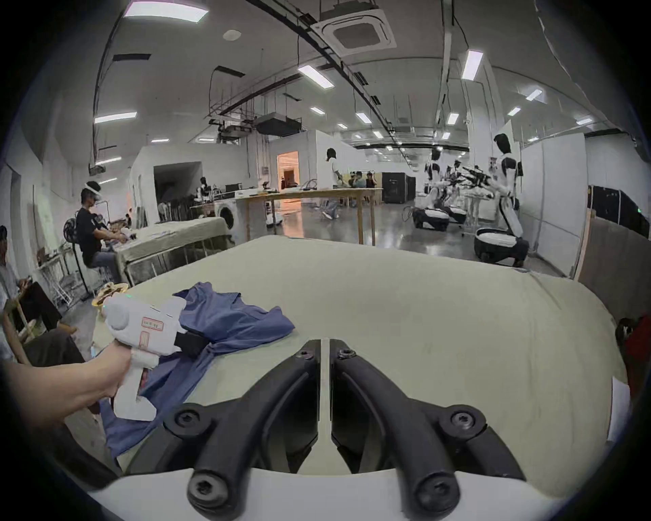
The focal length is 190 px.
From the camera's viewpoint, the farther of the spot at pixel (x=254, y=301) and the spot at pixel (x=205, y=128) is the spot at pixel (x=205, y=128).
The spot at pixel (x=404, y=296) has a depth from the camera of 0.52 m.
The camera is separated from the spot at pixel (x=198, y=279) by 0.70 m.
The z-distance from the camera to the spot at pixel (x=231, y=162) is 6.43 m.
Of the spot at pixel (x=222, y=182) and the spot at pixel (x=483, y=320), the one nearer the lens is the spot at pixel (x=483, y=320).
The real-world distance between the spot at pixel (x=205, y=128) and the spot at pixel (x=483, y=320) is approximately 8.42 m.
